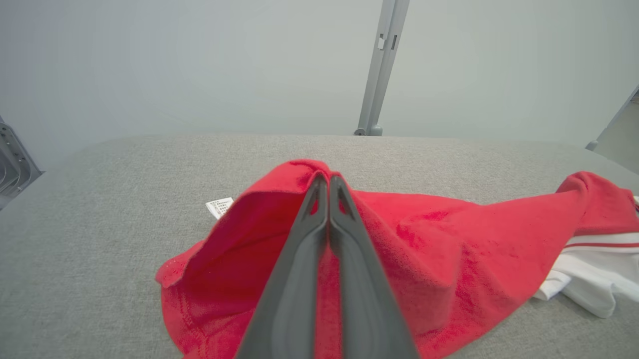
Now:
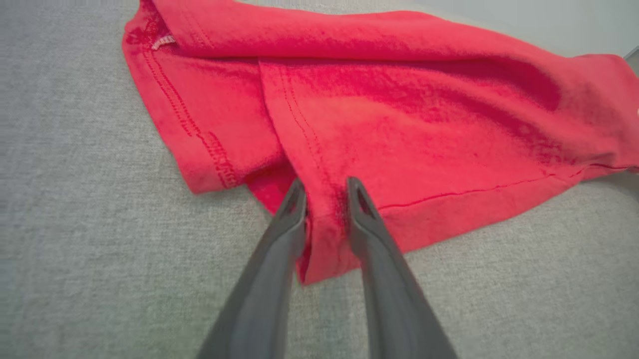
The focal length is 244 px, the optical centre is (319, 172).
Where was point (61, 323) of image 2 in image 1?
out of view
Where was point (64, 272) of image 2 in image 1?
out of view
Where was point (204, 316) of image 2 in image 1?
out of view
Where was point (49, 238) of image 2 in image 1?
out of view
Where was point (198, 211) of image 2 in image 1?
out of view
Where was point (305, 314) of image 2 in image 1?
out of view
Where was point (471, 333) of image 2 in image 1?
out of view
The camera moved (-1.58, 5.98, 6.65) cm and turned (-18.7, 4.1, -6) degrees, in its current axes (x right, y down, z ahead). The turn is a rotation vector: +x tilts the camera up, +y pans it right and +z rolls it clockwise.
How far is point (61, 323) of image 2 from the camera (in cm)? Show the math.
In image 1: out of view, so can't triangulate
Estimated depth ≈ 8.1 cm
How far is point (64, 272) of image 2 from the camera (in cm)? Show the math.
In image 1: out of view, so can't triangulate
Estimated depth ≈ 8.8 cm
